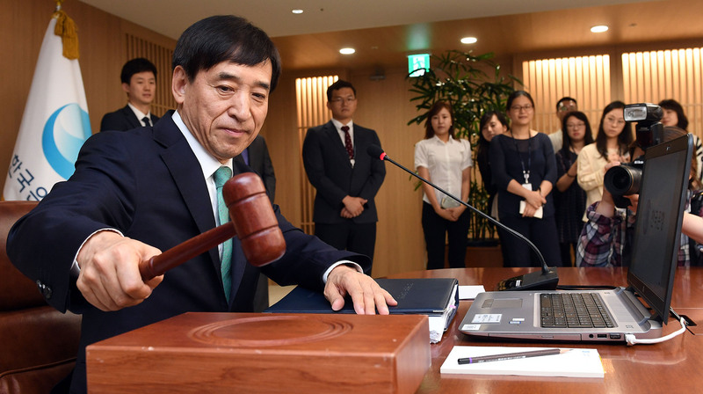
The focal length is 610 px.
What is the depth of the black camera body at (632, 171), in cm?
165.5
